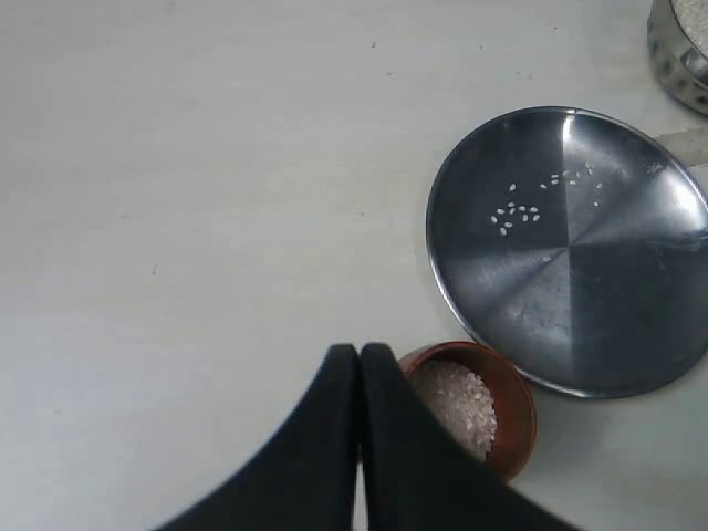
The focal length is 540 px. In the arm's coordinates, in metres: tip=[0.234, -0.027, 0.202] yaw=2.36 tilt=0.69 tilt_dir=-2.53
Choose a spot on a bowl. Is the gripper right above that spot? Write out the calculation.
Bowl: at (514, 409)
Spot straight below the gripper: (304, 407)
Error right in the picture: about 0.105 m
Error up in the picture: about -0.001 m
Picture right, in the arm's axes = (cos(yaw), sin(yaw)) = (cos(2.36), sin(2.36)) = (-0.710, 0.704)
Picture up, in the arm's axes = (-sin(yaw), cos(yaw)) = (-0.704, -0.710)
Move = error right * picture right + error up * picture up = 0.105 * (-0.710, 0.704) + (-0.001) * (-0.704, -0.710) = (-0.074, 0.075) m
New position = tip + move = (0.234, -0.027) + (-0.074, 0.075) = (0.160, 0.048) m
Length of the move = sqrt((-0.074)^2 + 0.075^2) = 0.105 m
Lined up (within 0.02 m)? 0.105 >= 0.02, so no
